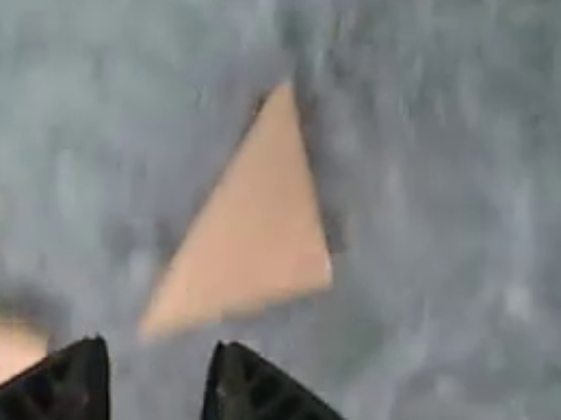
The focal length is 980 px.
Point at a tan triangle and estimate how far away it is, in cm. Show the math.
Position in the image: (250, 230)
Edges: (205, 203), (330, 277)
Apparent span = sqrt((330 - 205)^2 + (277 - 203)^2) = 145 px
Real span ≈ 2.5 cm
Distance from the camera = focal length * real span / apparent span = 980 * 2.5 / 145 = 16.9 cm
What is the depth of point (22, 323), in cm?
17.5
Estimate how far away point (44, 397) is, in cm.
11.7
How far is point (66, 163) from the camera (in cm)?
17.2
